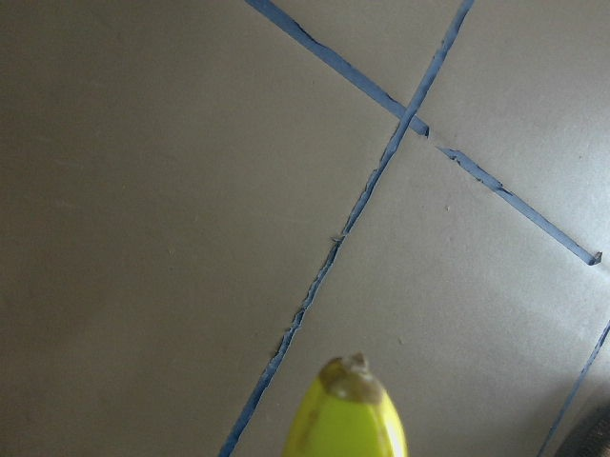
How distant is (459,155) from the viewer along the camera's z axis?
376 mm

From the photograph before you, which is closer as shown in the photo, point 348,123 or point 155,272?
point 155,272

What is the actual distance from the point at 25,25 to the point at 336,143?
20.1 centimetres

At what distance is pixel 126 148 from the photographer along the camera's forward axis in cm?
27.1

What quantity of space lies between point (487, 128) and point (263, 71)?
205 millimetres

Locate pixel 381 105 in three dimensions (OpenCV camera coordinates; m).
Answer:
(0.057, -0.095, 0.334)

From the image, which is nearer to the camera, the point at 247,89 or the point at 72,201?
the point at 72,201

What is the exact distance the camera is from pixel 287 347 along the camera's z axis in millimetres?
352

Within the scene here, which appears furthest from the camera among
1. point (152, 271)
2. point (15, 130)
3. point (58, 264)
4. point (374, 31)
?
point (374, 31)

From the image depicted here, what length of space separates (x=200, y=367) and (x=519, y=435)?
0.395 meters

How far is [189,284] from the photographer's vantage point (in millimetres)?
307

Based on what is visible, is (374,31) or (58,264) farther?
(374,31)

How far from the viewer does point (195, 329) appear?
31.6cm

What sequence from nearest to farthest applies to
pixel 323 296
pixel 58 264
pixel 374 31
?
pixel 58 264 < pixel 374 31 < pixel 323 296

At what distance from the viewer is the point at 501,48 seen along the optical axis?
367mm

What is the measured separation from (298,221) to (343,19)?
0.475ft

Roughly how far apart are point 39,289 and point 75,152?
0.285 feet

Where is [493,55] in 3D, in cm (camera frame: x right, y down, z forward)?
(15.5, -14.5, 36.5)

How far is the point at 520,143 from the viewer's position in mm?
401

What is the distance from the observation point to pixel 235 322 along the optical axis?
0.328 m

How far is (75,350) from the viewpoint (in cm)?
28.6

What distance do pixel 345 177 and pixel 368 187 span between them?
2.2cm

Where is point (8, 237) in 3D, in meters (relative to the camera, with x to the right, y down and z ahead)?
(-0.173, 0.004, 0.256)
